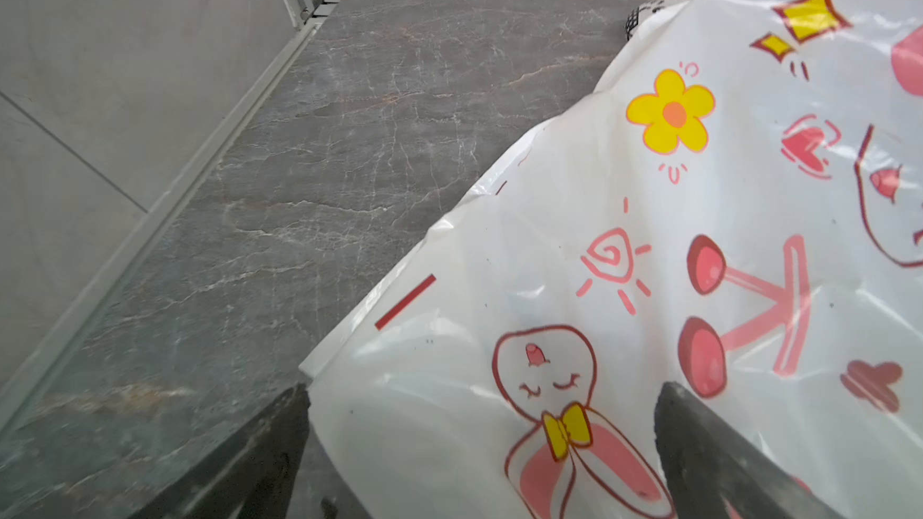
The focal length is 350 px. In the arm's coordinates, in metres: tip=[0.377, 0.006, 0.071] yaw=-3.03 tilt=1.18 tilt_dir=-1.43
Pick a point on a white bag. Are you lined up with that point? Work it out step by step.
White bag: pixel (731, 232)
Where the gripper would land, going straight down: (492, 448)
Offset right in the image ≈ 0.094 m
Offset up in the image ≈ 0.057 m
Image right, in the arm's axes = (cos(yaw), sin(yaw)) = (cos(-3.03), sin(-3.03)) = (-0.994, -0.111)
Image up, in the arm's axes = (-sin(yaw), cos(yaw)) = (0.111, -0.994)
Move = offset right * image right + offset up * image up = 0.094 * (-0.994, -0.111) + 0.057 * (0.111, -0.994) = (-0.087, -0.067) m
New position = tip + move = (0.377, 0.006) + (-0.087, -0.067) = (0.290, -0.061) m
Distance to move = sqrt((-0.087)^2 + (-0.067)^2) = 0.110 m
Lined up (within 0.02 m)? 0.110 >= 0.02, so no
